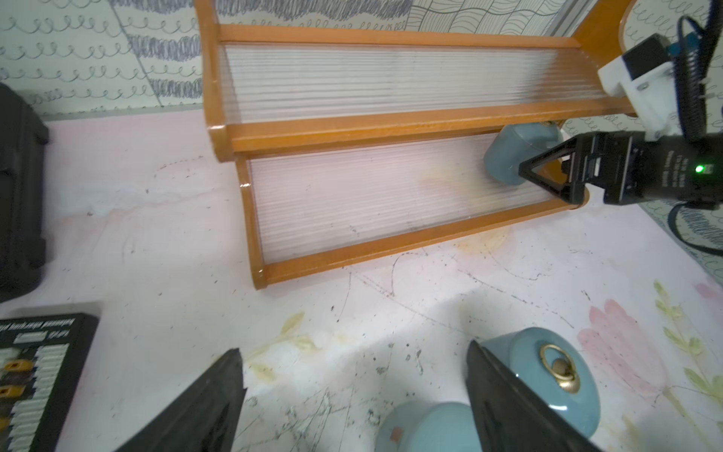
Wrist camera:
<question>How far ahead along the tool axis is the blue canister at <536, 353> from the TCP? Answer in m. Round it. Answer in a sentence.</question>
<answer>The along-axis distance from the fingertips to the blue canister at <536, 353> works out to 0.07m.</answer>
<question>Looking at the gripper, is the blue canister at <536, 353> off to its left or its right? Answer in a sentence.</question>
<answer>The blue canister at <536, 353> lies to the gripper's right.</answer>
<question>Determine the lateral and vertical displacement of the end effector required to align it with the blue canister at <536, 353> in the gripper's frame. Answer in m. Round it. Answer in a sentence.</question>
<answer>The alignment correction needed for the blue canister at <536, 353> in the gripper's frame is 0.14m right and 0.09m down.</answer>
